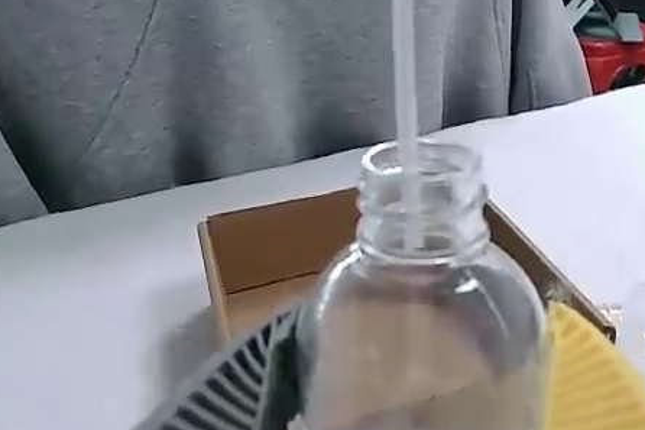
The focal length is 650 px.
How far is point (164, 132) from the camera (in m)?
0.453
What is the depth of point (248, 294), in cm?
35.9
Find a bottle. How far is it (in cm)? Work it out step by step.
Position in the image: (423, 335)
Edge pixels: (298, 339), (547, 339)
Apparent size = 547 − 298 = 249 px
Real size ≈ 4.2 cm
Depth = focal length × real size / apparent size = 650 × 4.2 / 249 = 11.0 cm
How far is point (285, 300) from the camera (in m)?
0.353
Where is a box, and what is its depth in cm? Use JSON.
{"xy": [265, 254], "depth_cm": 35.7}
